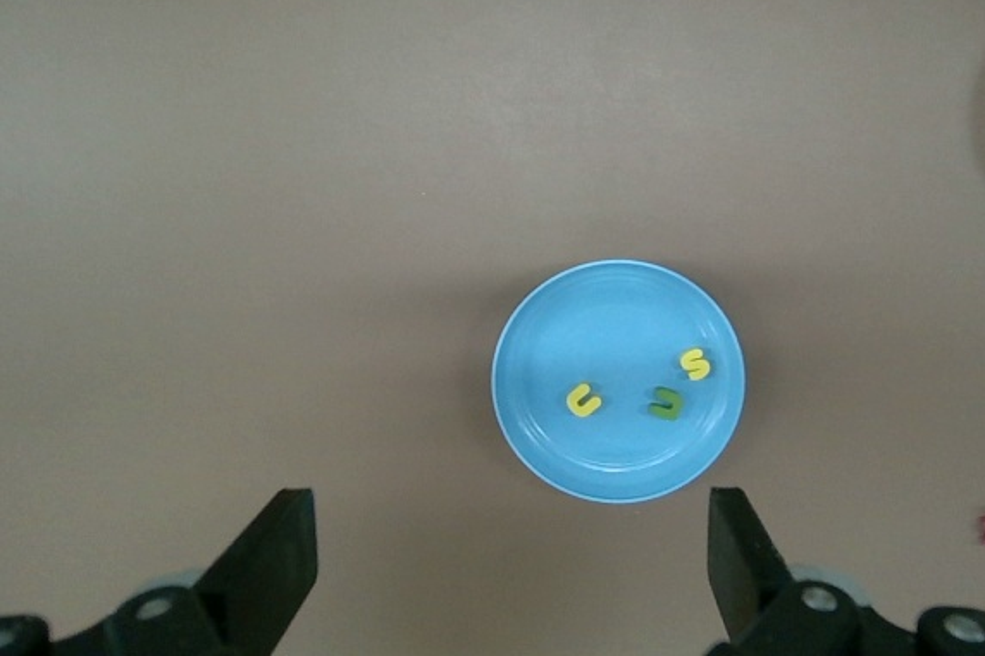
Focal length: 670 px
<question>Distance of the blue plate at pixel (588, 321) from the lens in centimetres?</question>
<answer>53.6</answer>
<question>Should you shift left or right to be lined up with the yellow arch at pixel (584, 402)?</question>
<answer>right</answer>
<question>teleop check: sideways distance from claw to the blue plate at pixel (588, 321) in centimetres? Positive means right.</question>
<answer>3.5</answer>
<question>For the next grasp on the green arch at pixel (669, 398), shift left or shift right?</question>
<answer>right</answer>
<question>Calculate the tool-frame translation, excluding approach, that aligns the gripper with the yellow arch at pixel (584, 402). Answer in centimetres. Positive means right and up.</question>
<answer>(3.3, -9.3)</answer>
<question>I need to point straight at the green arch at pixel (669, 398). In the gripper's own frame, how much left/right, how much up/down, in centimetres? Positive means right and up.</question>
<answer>(10.0, -8.9)</answer>
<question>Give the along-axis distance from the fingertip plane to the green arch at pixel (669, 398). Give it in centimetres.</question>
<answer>36.6</answer>
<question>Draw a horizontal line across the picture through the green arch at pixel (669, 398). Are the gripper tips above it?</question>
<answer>no</answer>
